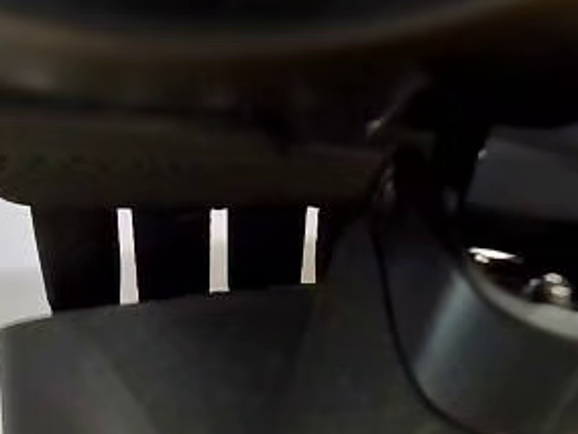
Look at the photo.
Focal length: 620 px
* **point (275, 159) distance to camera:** 65 millimetres.
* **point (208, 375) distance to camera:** 79 millimetres.
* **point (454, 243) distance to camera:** 58 millimetres.
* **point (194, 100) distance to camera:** 56 millimetres.
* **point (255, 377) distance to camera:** 77 millimetres.
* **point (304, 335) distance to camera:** 75 millimetres.
